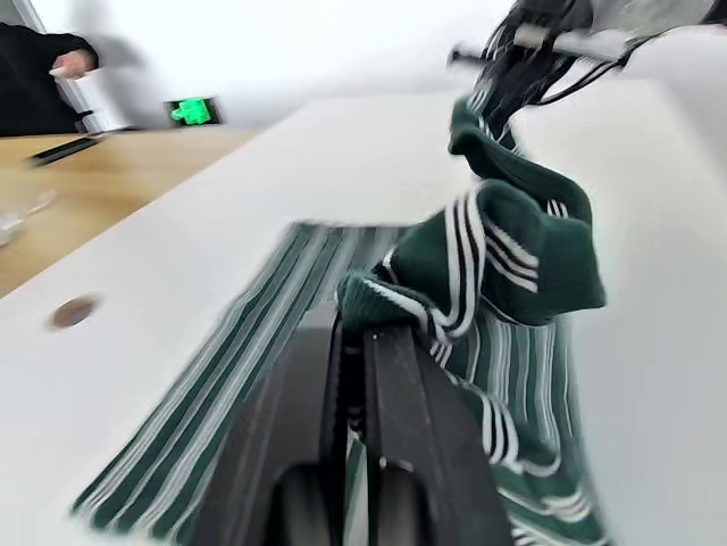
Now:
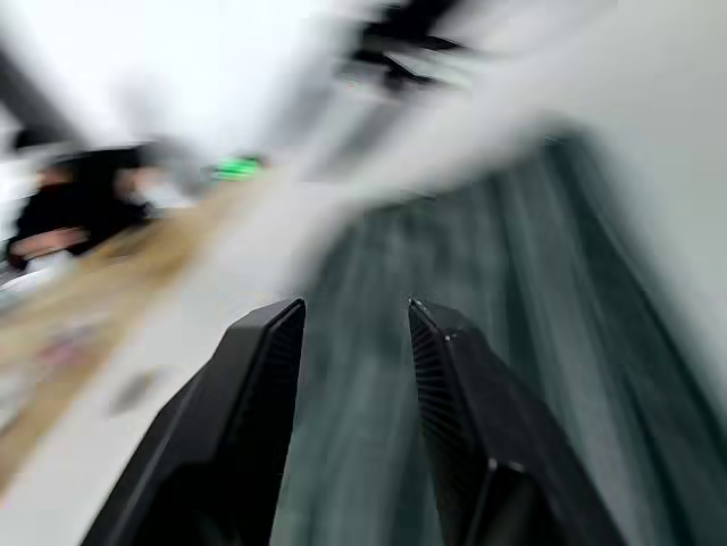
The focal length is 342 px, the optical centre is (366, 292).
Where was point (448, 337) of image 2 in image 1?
on the gripper
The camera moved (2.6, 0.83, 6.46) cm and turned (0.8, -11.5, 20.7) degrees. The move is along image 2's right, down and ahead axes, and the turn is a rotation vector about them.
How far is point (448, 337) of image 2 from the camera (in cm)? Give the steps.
In image 1: it moves with the camera, so can't triangulate
Estimated depth ≈ 7.0 cm
